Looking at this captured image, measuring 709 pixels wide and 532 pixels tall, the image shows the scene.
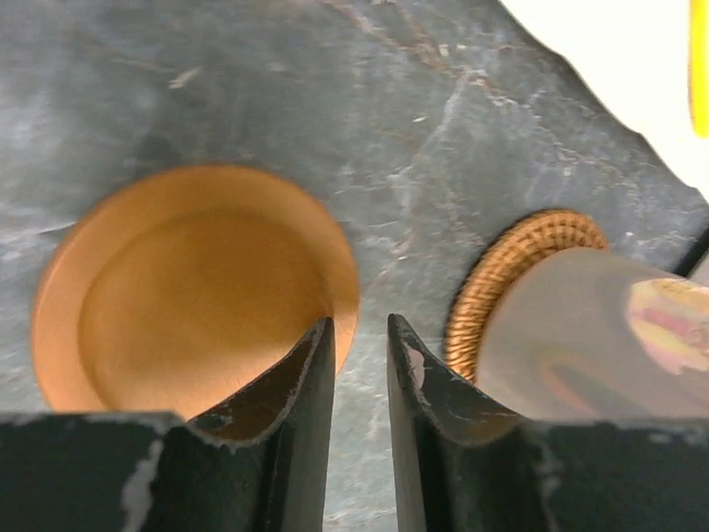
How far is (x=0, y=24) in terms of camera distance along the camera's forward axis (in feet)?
0.32

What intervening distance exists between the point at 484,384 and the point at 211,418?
133 millimetres

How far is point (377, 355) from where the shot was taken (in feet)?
0.58

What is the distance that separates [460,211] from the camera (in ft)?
0.57

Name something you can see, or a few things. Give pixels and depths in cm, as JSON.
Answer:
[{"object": "saucer", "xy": [186, 288], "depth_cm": 12.9}, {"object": "wicker coaster", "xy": [520, 255], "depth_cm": 18.6}]

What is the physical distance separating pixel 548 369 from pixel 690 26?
151mm

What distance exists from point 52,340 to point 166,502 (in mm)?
104

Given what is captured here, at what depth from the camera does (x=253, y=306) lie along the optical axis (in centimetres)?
13.8

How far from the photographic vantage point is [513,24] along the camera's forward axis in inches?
6.19

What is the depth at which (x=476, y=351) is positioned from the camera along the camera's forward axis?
0.19m

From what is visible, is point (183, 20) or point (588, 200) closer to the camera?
point (183, 20)

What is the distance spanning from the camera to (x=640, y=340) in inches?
5.59

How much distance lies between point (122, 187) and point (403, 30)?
8.9 cm

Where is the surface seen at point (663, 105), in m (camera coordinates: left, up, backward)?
(-0.125, 0.065, -0.190)

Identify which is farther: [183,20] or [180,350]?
[180,350]

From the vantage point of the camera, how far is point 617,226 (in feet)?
0.73

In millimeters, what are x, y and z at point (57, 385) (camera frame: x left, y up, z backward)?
(75, -30, -122)
